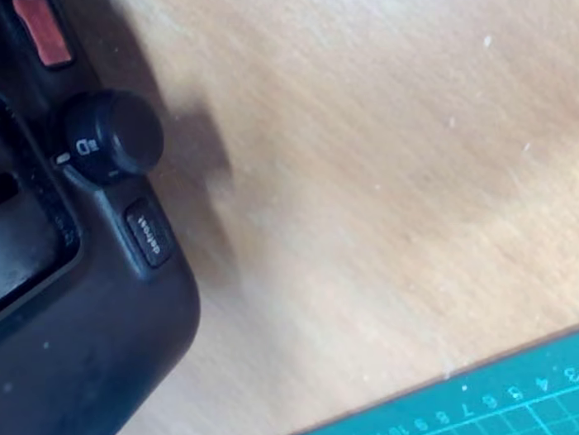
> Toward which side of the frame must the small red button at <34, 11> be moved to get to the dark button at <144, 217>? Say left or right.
Right.
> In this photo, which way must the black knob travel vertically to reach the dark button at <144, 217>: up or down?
Down.
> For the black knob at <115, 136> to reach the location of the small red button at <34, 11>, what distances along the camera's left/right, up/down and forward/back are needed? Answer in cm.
3.1 cm to the left; 4.7 cm up; 0.1 cm forward.
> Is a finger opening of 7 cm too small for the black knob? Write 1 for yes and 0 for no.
0
